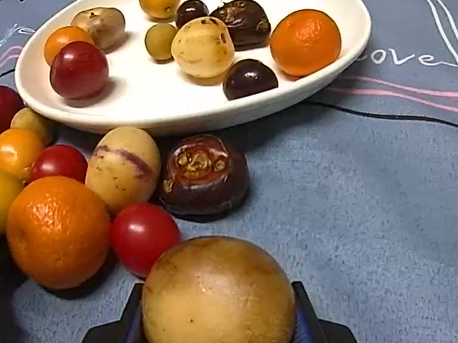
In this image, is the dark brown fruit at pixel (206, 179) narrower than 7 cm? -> Yes
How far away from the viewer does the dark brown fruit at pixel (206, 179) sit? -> The distance between the lens and the dark brown fruit at pixel (206, 179) is 16.1 cm.
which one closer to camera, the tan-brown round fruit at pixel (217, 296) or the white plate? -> Weighing the tan-brown round fruit at pixel (217, 296) against the white plate for camera distance, the nearer is the tan-brown round fruit.
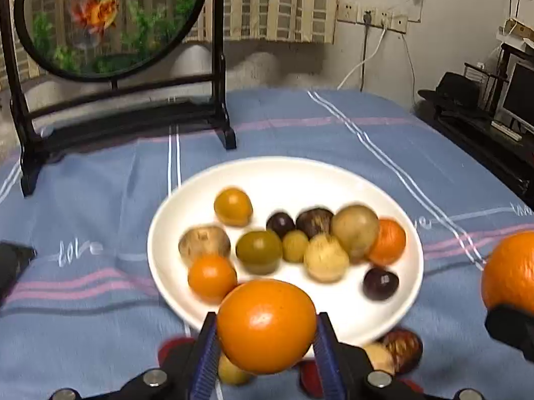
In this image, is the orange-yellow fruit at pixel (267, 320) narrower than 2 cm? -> No
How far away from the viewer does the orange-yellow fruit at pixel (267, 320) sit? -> The distance between the lens and the orange-yellow fruit at pixel (267, 320) is 9.8 cm.
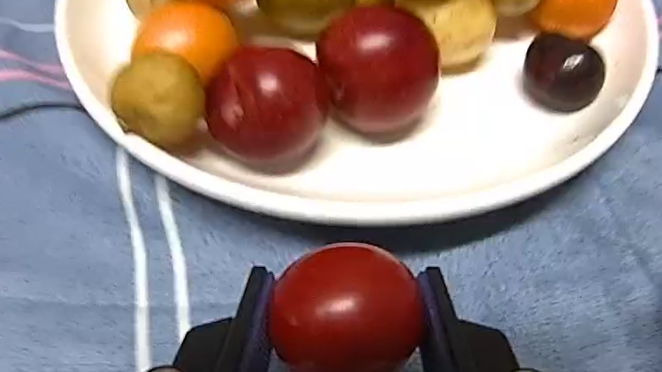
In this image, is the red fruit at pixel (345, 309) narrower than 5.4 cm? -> Yes
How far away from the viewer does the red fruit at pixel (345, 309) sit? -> The distance between the lens and the red fruit at pixel (345, 309) is 9.7 cm.
